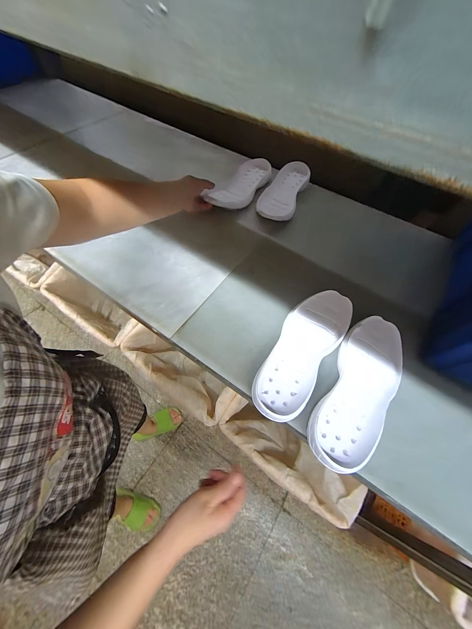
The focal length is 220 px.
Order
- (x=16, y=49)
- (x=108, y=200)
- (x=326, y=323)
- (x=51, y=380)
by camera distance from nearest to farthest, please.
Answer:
(x=51, y=380)
(x=108, y=200)
(x=326, y=323)
(x=16, y=49)

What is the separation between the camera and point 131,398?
2.274 ft

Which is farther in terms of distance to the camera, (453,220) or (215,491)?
(453,220)

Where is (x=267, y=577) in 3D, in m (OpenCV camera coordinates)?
(0.137, 1.135, 0.935)

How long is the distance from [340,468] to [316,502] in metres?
0.531

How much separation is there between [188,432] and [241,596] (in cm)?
65.8

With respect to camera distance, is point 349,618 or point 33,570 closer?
point 33,570

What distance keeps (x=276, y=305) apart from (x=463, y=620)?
3.046 feet

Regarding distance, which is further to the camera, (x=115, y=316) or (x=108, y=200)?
(x=115, y=316)

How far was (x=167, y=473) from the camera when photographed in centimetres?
106.3

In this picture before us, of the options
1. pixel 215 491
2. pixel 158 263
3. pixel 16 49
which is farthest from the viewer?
pixel 16 49

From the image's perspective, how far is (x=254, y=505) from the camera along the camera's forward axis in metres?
1.033

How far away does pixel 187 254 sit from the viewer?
1.659 feet

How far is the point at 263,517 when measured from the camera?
3.350ft

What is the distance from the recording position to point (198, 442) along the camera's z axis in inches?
44.64

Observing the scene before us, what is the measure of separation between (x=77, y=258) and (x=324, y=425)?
0.594 m

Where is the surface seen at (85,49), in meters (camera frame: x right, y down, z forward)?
(-0.051, -0.090, 0.073)

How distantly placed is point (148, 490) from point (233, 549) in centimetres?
45.8

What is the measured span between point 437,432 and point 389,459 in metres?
0.103

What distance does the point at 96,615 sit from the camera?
0.234m

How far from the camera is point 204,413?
737 mm

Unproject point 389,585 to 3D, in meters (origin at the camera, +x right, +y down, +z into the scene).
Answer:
(0.676, 1.191, 0.952)

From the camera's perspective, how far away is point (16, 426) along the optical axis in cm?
17.9
